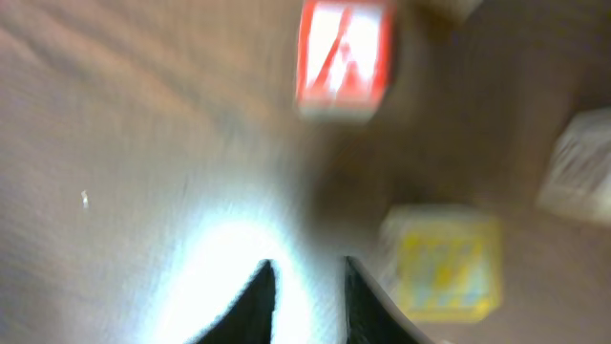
<question>Which sits nearest the claw tips: the yellow block at column 444, row 263 or the pale block at column 578, row 166?</question>
<answer>The yellow block.</answer>
